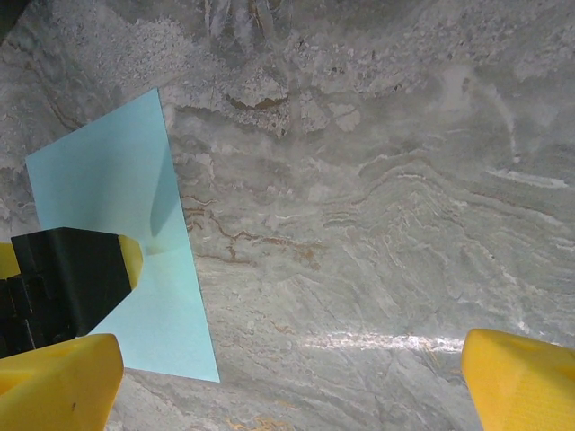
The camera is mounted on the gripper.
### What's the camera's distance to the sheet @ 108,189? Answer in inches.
around 10.5 in

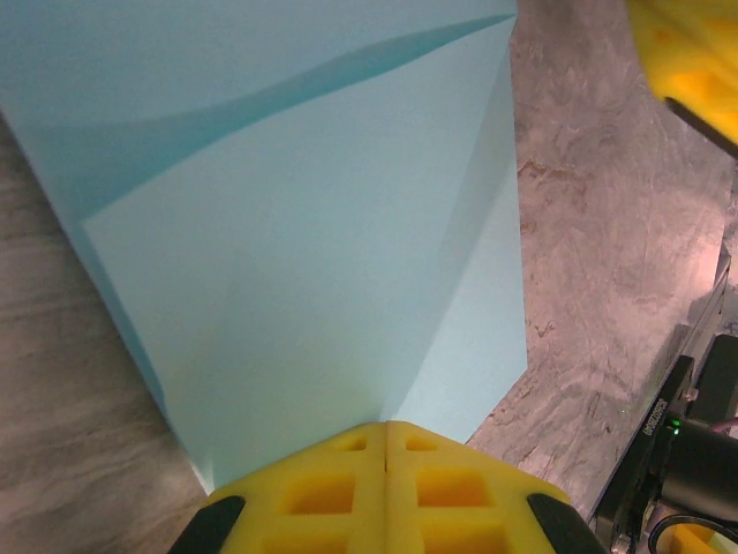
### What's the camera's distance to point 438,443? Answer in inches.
around 3.1 in

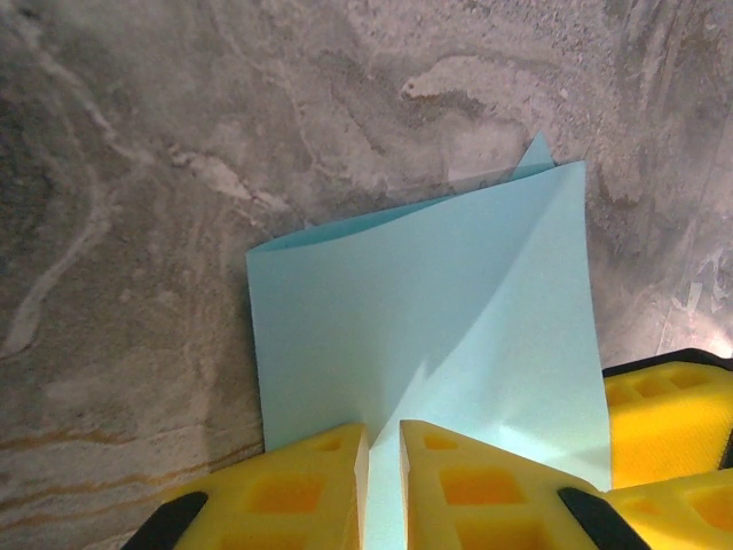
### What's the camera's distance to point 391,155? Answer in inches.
around 3.0 in

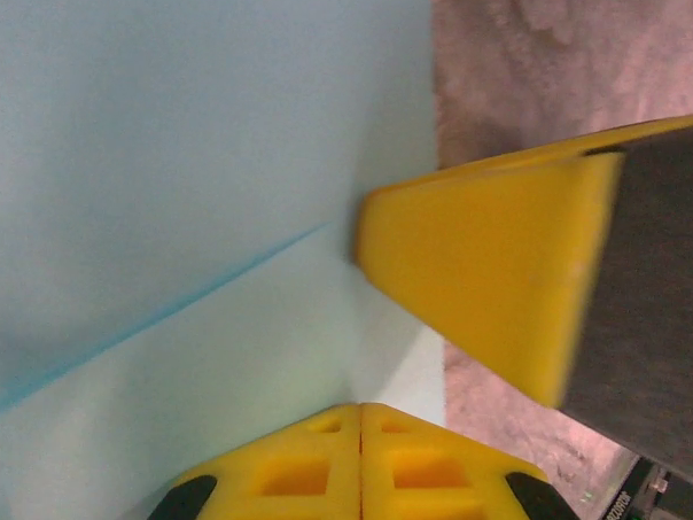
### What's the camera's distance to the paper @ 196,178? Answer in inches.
around 2.4 in

